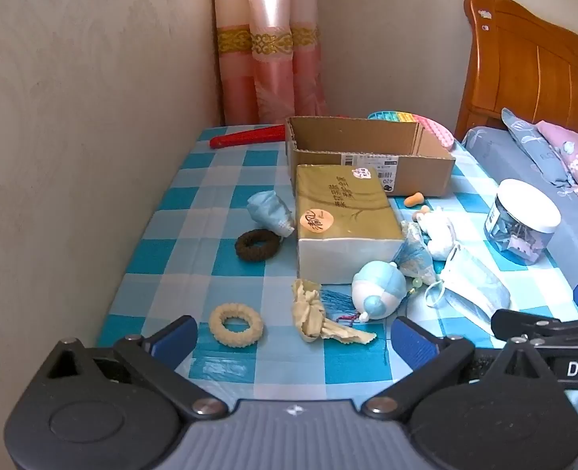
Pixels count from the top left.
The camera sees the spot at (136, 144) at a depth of 33 centimeters.
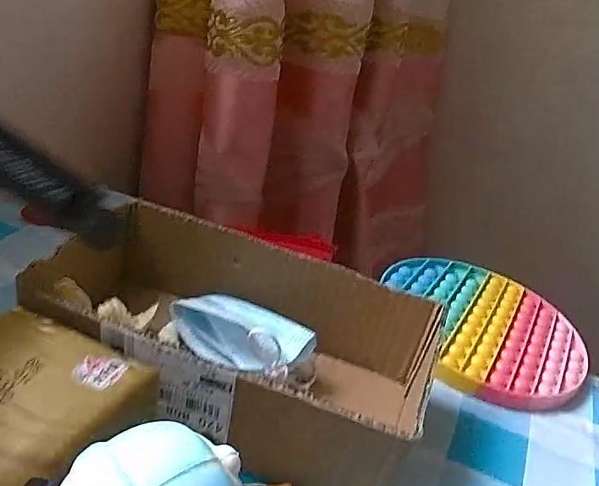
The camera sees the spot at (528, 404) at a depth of 44 centimeters.
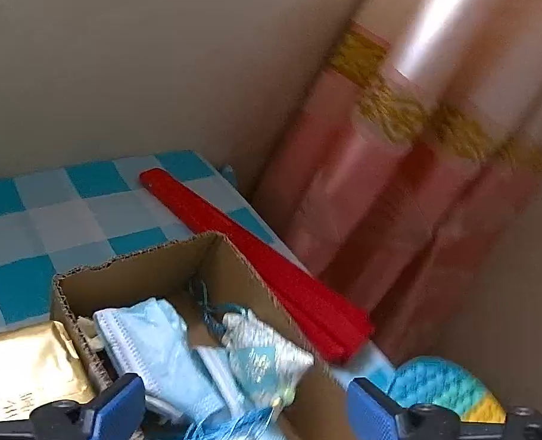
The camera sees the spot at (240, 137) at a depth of 59 centimeters.
